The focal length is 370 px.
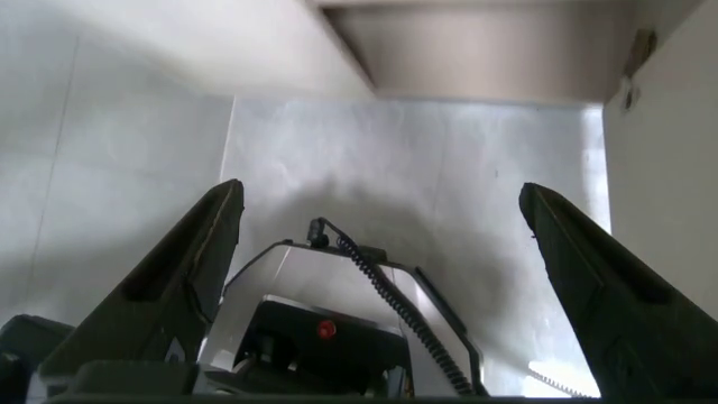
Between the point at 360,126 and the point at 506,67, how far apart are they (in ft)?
1.097

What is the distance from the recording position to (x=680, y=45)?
0.359 metres

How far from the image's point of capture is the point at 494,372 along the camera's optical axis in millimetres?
709

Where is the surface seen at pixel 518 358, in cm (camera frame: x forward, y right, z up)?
(69.8, 30.5, -30.0)

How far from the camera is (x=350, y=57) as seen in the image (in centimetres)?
55.6

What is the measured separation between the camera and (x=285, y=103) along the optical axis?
0.912 meters

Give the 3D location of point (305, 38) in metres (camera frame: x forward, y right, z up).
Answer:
(0.479, -0.068, 0.209)

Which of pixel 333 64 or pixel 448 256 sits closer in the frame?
pixel 333 64

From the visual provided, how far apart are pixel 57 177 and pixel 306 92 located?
0.449 meters

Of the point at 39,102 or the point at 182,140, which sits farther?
the point at 182,140

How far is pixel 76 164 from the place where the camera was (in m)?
0.632

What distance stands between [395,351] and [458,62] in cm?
49.1

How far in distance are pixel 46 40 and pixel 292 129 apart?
18.46 inches

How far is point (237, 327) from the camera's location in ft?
2.077

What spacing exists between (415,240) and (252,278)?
34.2 centimetres

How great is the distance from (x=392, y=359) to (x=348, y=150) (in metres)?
0.471

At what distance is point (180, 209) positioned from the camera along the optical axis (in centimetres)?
85.7

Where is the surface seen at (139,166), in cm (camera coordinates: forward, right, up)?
(74.4, -44.1, 6.8)

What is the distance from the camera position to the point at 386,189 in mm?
816

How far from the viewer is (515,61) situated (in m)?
0.619

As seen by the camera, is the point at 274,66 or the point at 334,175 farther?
the point at 334,175
